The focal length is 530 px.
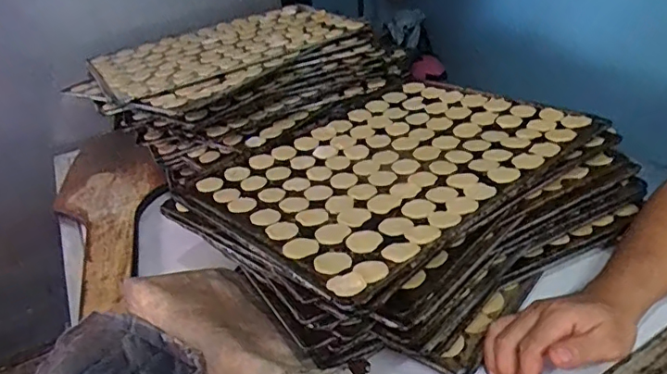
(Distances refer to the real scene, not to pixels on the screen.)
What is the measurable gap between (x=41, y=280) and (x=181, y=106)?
2.912 feet

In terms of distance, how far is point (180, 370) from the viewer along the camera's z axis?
0.529 meters

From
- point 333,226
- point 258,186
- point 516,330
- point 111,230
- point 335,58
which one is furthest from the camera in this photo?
point 335,58

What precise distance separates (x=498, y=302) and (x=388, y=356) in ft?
0.452

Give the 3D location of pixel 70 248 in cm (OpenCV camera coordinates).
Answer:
(-42.2, 9.9, 85.1)

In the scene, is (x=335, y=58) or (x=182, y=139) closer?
(x=182, y=139)

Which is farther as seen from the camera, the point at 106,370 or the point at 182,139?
the point at 182,139

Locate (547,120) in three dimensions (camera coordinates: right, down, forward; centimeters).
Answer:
(27.8, -8.6, 68.6)

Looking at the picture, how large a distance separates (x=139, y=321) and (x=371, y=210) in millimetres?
272

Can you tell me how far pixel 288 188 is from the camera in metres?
0.627

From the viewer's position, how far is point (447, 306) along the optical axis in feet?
1.668

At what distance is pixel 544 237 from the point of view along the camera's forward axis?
1.959 ft

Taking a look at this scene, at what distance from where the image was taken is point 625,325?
472 millimetres

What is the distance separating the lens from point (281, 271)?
482 millimetres

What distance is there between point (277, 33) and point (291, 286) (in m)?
0.665

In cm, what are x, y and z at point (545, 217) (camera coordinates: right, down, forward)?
(23.4, 3.3, 58.6)

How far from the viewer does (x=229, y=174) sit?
66.7cm

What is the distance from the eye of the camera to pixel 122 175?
95.7cm

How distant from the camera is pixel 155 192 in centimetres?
89.2

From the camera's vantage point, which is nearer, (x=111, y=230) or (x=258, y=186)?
(x=258, y=186)

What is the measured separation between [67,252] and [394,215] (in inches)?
23.19

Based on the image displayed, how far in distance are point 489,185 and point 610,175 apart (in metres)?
0.175

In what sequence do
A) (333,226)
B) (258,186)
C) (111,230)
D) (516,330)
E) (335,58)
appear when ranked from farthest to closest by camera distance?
(335,58)
(111,230)
(258,186)
(333,226)
(516,330)
